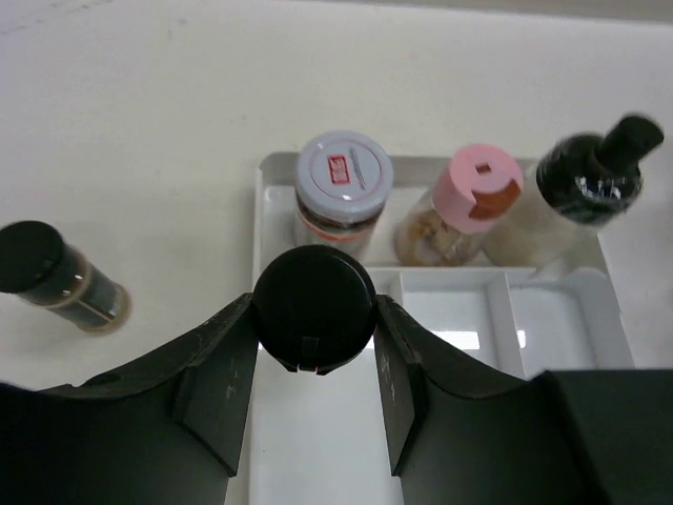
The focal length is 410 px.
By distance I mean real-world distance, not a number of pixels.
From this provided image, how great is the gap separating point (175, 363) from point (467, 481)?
5.9 cm

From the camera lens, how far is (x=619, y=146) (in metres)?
0.23

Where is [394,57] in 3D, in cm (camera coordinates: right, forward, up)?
(7.0, 43.3, 21.4)

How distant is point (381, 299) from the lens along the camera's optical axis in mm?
140

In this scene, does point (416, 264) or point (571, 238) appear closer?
point (571, 238)

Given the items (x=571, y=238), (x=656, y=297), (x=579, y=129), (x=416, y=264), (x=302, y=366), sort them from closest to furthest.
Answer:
(x=302, y=366) < (x=571, y=238) < (x=416, y=264) < (x=656, y=297) < (x=579, y=129)

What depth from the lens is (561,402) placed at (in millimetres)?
37

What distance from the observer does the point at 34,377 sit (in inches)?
11.11

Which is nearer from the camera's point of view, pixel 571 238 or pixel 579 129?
pixel 571 238

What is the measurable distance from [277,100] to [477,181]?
23.3cm

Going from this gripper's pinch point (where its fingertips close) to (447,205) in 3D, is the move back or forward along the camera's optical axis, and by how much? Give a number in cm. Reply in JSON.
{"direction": "forward", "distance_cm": 10.8}

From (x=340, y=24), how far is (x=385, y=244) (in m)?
0.27

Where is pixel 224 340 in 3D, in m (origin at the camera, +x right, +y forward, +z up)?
(-0.026, 0.102, -0.020)

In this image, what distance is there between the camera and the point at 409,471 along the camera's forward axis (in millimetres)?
89

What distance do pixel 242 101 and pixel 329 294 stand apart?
31.3cm

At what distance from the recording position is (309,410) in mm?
286

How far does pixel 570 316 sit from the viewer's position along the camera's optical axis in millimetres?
329

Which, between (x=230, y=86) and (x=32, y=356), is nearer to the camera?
(x=32, y=356)

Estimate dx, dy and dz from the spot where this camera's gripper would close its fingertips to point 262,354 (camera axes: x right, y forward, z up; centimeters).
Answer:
(-4.3, 14.8, -5.3)

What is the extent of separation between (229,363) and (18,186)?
13.39 inches

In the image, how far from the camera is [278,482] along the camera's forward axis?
0.878 ft

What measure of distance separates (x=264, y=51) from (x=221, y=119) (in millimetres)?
99

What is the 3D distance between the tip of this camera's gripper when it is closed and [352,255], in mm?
158

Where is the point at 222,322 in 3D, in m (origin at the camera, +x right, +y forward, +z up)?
(-0.029, 0.113, -0.018)

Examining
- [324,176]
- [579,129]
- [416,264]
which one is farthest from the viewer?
[579,129]

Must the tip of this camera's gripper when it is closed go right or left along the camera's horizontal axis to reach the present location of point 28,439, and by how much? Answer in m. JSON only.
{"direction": "left", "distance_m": 0.026}

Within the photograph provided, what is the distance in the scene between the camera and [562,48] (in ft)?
1.52
